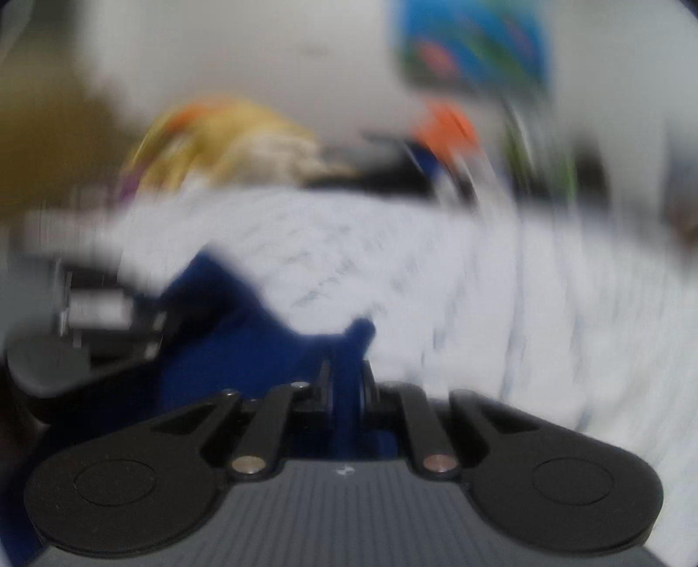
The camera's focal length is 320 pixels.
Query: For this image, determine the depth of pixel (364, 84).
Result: 1.80 meters
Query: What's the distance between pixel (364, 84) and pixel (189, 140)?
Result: 1.49 meters
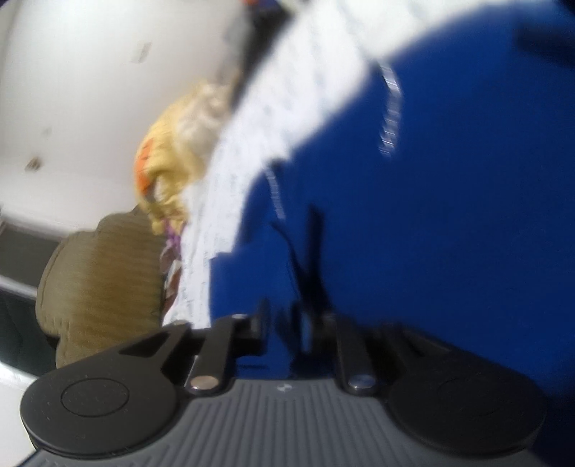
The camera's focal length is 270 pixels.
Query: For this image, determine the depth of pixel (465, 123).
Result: 0.09 meters
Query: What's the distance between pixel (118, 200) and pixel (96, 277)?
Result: 0.98 meters
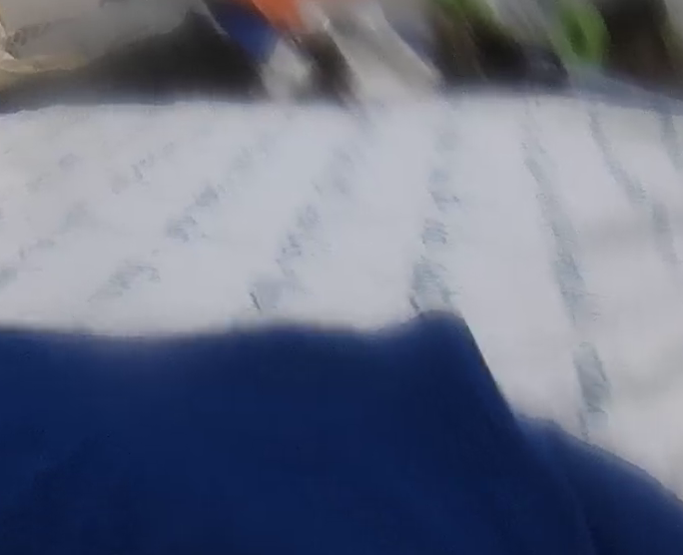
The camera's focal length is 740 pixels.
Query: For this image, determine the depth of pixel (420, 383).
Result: 0.22 meters
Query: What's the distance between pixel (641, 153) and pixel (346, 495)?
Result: 0.48 meters
